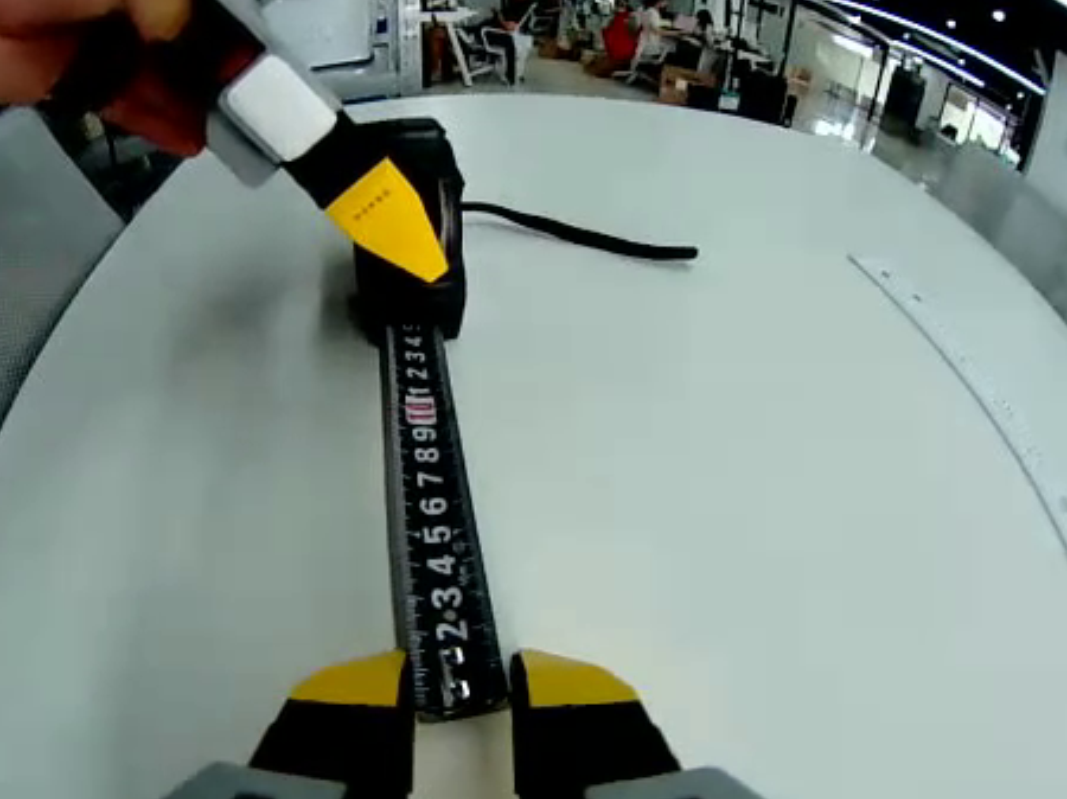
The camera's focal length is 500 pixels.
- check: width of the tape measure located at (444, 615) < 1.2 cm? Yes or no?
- No
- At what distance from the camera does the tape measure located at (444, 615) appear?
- Approx. 117 mm
